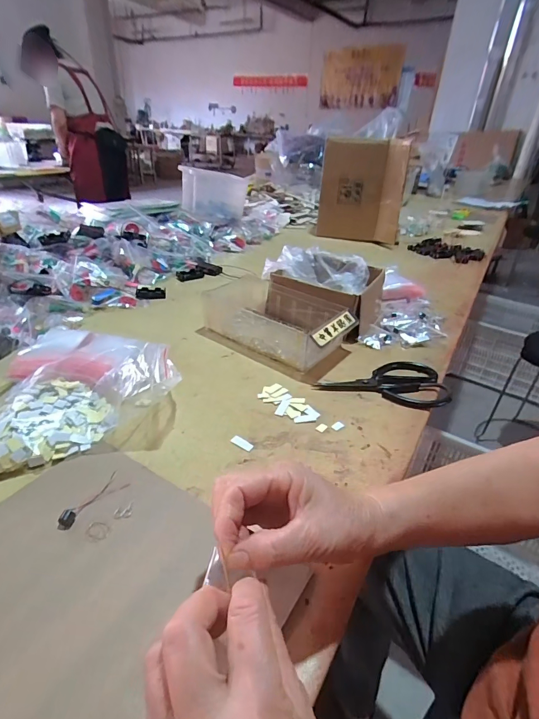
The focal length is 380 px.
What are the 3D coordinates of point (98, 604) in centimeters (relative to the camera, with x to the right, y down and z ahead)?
(-12.9, 18.5, 28.4)

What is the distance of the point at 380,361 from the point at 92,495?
444 mm

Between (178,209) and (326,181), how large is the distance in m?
0.509

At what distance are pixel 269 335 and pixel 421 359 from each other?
25.2cm

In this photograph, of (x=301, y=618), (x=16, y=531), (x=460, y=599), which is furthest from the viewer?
(x=460, y=599)

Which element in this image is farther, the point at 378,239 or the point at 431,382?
the point at 378,239

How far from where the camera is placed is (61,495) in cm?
36.7

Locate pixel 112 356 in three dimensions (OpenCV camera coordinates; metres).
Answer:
(-0.215, -0.004, 0.514)

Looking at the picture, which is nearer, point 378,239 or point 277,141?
point 378,239

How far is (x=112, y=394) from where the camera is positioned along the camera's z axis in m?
0.490

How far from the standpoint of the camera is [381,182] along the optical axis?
114.5cm

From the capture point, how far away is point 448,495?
0.300 metres

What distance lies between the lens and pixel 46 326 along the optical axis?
62.9cm

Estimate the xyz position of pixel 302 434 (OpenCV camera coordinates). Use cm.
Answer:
(4.0, 9.0, 45.2)

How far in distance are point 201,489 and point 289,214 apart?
1280mm

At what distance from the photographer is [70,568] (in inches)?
12.11

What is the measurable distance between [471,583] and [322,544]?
14.59 inches

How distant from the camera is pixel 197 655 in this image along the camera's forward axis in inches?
6.84

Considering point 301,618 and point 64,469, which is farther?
point 64,469

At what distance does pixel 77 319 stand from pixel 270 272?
13.52 inches

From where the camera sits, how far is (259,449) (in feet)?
1.418

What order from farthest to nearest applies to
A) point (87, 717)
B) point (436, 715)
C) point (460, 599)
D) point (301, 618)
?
point (460, 599)
point (436, 715)
point (301, 618)
point (87, 717)

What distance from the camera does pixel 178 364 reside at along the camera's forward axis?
55.3 cm
